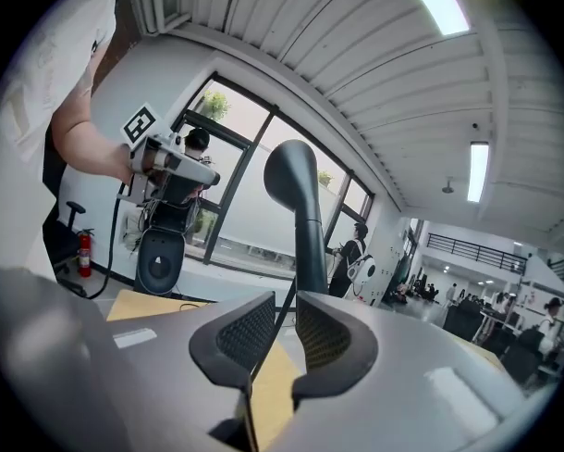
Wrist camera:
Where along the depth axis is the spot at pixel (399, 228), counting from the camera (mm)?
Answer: Maybe 3116 millimeters.
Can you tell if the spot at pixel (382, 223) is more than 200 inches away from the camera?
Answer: No.
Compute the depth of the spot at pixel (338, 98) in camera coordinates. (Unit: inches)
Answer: Maybe 51 inches.
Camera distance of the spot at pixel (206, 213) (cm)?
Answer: Maybe 151 centimeters.
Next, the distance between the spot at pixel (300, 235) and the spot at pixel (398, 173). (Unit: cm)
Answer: Estimated: 300 centimeters.
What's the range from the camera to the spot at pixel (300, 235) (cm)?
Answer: 20 centimeters or so.
